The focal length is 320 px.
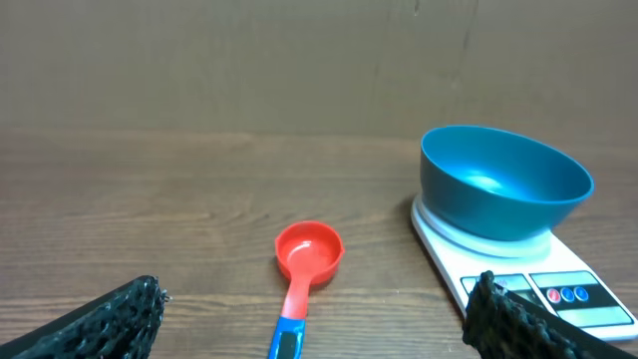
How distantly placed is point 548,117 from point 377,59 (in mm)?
387

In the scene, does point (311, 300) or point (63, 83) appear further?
point (63, 83)

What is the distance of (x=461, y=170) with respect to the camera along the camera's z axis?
16.49 inches

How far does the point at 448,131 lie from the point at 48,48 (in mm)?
619

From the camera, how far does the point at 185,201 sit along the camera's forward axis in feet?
1.353

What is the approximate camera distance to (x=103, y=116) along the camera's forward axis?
0.572 m

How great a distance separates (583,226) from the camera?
424 mm

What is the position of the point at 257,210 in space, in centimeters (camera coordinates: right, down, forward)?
(-7.8, 3.8, 40.6)

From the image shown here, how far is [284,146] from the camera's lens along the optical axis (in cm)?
57.0

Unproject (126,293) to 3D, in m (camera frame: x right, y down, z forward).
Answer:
(-0.048, 0.028, 0.079)

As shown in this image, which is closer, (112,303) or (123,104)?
(112,303)

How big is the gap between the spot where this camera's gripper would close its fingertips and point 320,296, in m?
0.219

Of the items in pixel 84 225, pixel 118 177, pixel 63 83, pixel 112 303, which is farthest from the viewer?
pixel 63 83

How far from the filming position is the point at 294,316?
0.851 feet

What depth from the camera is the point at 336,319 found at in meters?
0.282

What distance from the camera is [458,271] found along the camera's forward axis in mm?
309

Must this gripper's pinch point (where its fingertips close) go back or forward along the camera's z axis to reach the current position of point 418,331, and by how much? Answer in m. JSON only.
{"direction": "forward", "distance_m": 0.182}

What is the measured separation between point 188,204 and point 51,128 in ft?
1.234

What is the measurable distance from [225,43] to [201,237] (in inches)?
13.27

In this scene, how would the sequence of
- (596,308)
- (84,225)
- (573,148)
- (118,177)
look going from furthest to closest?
(573,148) → (118,177) → (84,225) → (596,308)

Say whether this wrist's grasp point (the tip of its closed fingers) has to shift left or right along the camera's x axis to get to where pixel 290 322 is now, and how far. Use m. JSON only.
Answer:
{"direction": "left", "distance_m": 0.022}

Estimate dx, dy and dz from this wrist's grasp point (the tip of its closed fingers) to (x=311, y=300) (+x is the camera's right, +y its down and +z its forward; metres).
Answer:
(-0.007, 0.076, 0.201)

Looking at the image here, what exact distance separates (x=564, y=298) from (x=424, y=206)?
15.2 cm

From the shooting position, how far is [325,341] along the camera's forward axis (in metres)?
0.264

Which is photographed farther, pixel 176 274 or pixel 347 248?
pixel 347 248

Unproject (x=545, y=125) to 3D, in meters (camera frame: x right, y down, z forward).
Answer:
(0.468, -0.115, 0.665)

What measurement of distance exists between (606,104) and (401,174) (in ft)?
1.637
